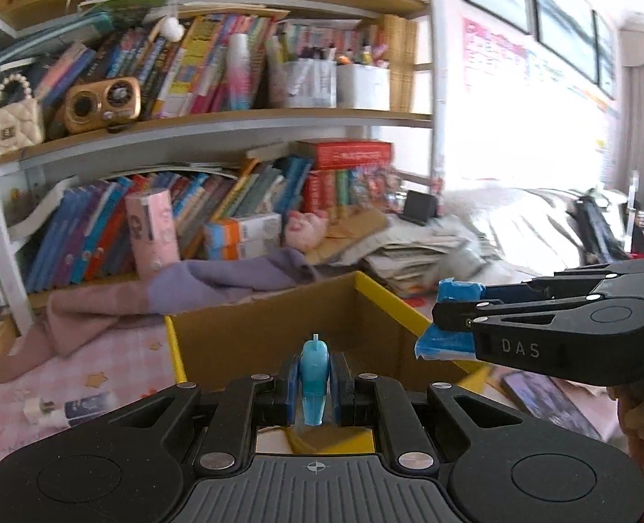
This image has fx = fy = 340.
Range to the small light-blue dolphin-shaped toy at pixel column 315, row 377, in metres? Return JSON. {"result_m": 0.121}
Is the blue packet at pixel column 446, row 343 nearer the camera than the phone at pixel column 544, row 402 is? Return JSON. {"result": true}
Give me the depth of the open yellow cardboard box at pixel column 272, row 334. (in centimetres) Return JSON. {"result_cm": 39.6}
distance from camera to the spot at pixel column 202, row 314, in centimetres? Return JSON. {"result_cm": 34.7}
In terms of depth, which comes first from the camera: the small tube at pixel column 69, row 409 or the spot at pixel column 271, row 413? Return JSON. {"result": "spot at pixel column 271, row 413"}
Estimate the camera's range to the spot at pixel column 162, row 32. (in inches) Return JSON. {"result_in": 16.3}
